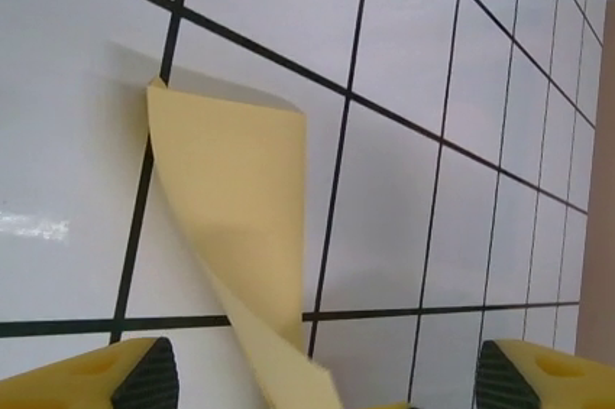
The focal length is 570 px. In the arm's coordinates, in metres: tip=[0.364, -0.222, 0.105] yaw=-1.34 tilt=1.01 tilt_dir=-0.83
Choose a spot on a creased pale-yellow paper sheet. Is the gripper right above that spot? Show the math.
Creased pale-yellow paper sheet: pixel (229, 156)
Spot straight below the gripper: (31, 279)
Offset right in the picture ≈ 0.070 m
Offset up in the picture ≈ 0.030 m
Picture right, in the arm's axes = (cos(yaw), sin(yaw)) = (cos(-1.34), sin(-1.34)) = (0.229, -0.973)
Picture up, in the arm's axes = (-sin(yaw), cos(yaw)) = (0.973, 0.229)
Move = offset right × picture right + offset up × picture up = 0.070 × (0.229, -0.973) + 0.030 × (0.973, 0.229) = (0.045, -0.061) m
Target = tip + move = (0.364, -0.222) + (0.045, -0.061) = (0.409, -0.283) m
Distance to move = √(0.045² + (-0.061)²) = 0.076 m
Lined up (within 0.02 m)? 0.076 ≥ 0.02, so no
